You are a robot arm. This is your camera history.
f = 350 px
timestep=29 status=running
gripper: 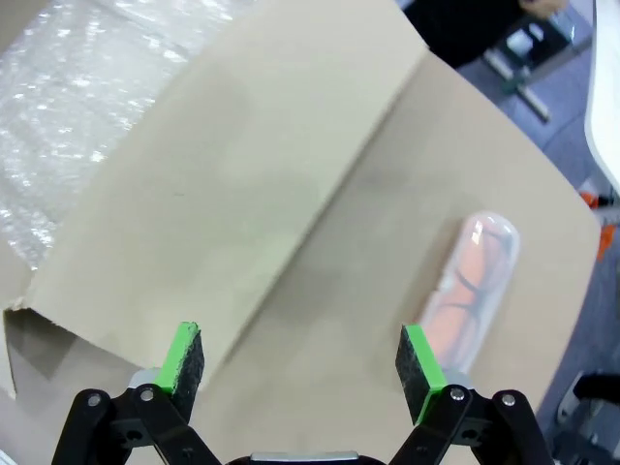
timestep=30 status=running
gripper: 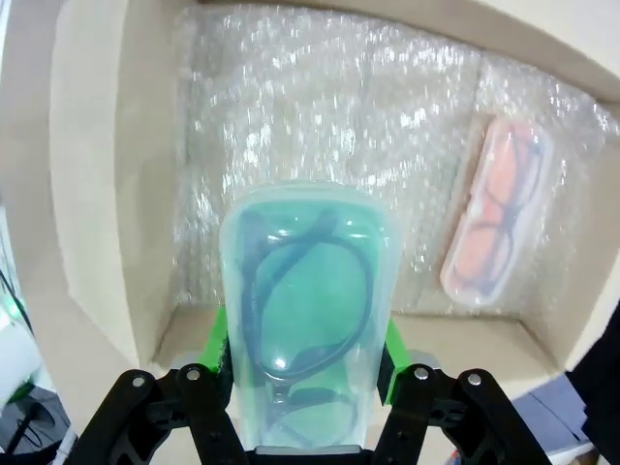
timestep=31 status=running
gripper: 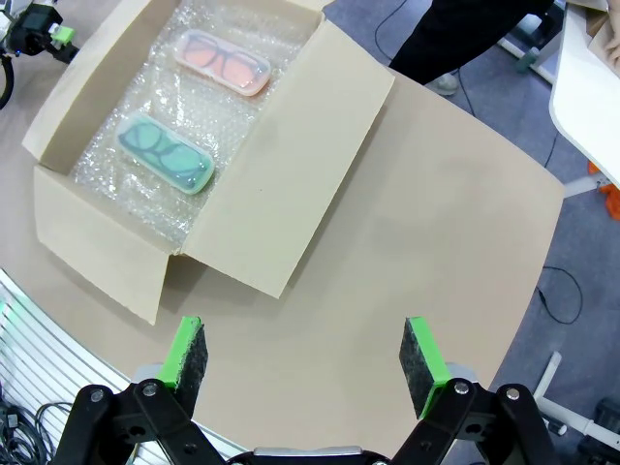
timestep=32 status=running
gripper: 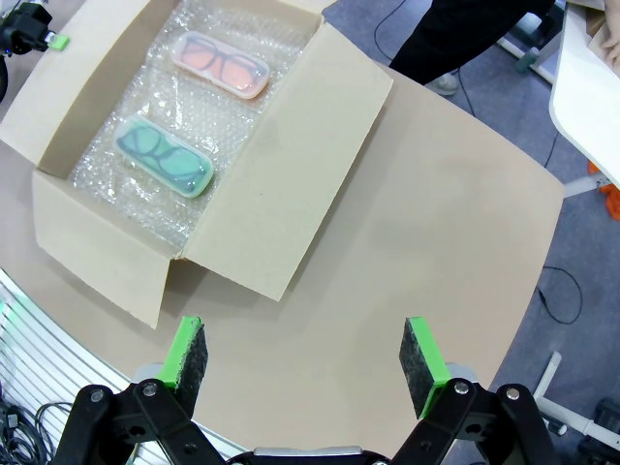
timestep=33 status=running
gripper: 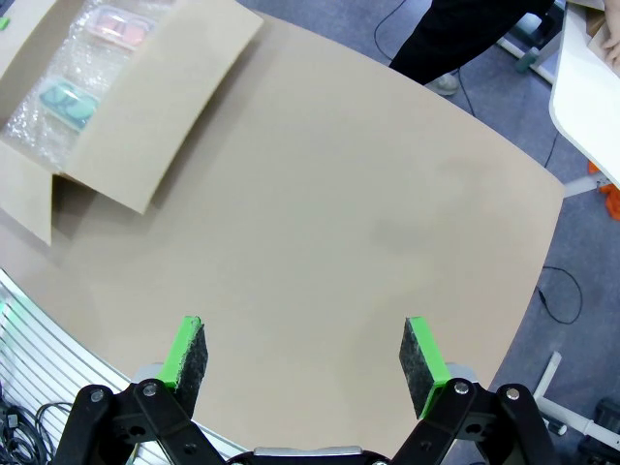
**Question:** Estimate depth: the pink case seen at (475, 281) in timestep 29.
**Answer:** Somewhere near 305 millimetres.

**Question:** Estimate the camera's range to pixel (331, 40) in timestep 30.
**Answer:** About 213 millimetres from the camera.

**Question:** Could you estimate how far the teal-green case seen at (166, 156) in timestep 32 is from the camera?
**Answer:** Approximately 437 millimetres.

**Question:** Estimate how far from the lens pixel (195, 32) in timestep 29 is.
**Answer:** The camera is 250 millimetres from pixel (195, 32) in timestep 29.

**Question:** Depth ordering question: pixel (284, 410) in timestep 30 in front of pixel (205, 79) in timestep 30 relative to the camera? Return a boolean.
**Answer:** true

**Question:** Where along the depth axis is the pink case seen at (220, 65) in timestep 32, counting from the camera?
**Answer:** I'd say 454 millimetres.

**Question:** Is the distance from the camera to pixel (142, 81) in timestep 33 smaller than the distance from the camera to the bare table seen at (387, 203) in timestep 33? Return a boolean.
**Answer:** true

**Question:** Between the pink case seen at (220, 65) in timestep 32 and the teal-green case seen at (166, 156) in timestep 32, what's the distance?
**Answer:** Approximately 155 millimetres.

